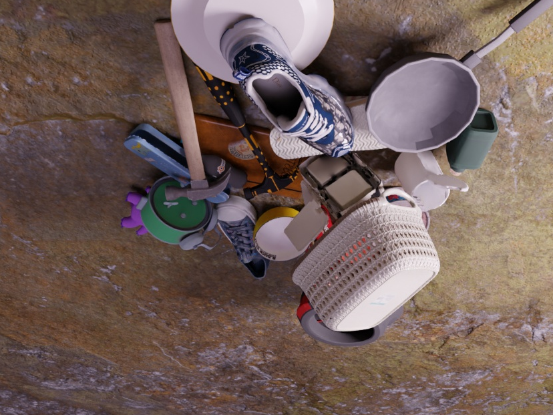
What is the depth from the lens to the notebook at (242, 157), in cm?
112.9
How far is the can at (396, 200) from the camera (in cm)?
121.3
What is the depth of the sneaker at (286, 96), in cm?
88.3
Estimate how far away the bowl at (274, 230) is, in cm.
124.3
